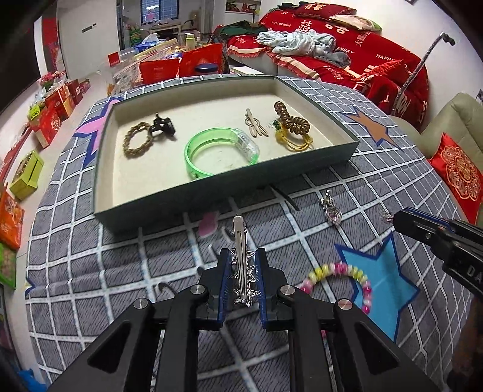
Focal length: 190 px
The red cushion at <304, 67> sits 983 mm from the camera.
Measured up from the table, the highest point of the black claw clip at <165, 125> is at 23 mm.
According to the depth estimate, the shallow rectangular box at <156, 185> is 166 mm from the camera.
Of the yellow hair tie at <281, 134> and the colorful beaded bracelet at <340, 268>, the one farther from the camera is the yellow hair tie.
